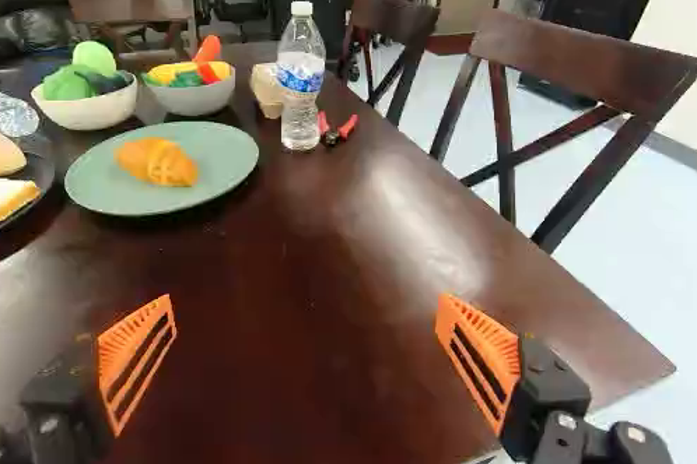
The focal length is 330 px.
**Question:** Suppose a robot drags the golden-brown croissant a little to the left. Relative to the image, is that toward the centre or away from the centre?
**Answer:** Away from the centre.

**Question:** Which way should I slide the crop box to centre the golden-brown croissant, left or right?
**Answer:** Left.

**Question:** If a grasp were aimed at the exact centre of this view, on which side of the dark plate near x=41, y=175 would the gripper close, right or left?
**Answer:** Right.

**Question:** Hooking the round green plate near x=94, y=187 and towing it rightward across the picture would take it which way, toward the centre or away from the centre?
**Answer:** Toward the centre.

